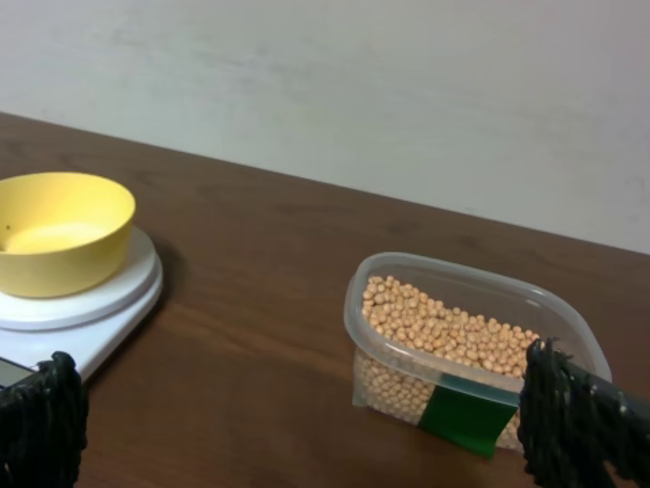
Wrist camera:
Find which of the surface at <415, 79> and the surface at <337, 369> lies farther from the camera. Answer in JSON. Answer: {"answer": "surface at <415, 79>"}
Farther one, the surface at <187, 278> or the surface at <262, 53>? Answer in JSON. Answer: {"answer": "surface at <262, 53>"}
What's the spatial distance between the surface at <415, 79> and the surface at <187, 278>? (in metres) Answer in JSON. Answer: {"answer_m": 0.353}
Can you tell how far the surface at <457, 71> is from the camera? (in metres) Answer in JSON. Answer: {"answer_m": 0.517}
